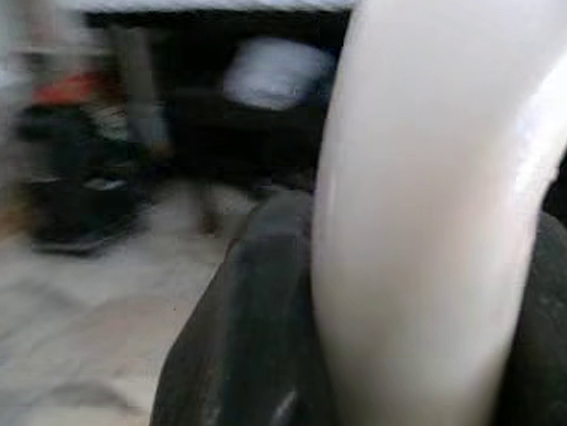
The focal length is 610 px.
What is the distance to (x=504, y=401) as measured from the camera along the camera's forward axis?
62 mm

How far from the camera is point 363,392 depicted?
61 millimetres

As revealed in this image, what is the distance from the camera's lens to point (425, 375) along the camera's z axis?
5.9cm

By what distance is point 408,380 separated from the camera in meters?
0.060

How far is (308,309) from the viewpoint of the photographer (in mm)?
65

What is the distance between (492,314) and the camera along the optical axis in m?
0.057

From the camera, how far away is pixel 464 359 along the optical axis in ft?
0.193

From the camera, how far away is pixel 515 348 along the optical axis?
0.061 m

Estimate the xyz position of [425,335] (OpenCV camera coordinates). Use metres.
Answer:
(0.014, 0.012, 0.058)

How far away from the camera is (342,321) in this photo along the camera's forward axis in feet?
0.198

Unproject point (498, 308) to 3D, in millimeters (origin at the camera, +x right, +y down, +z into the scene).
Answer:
(21, 9, 57)
